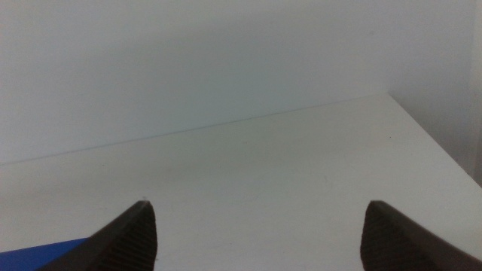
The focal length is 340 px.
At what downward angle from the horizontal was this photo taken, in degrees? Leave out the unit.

26

